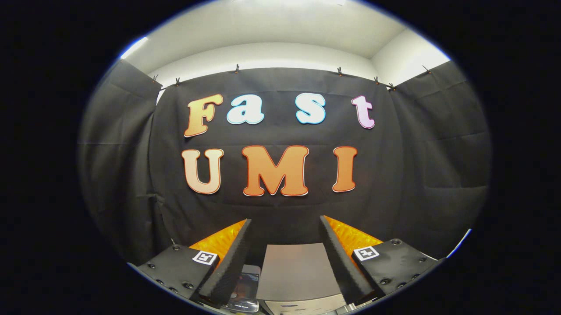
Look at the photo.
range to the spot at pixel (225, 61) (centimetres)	89.8
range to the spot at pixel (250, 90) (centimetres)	81.8
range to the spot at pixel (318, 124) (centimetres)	80.6
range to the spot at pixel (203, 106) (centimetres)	80.7
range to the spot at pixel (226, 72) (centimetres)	82.6
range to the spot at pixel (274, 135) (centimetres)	79.4
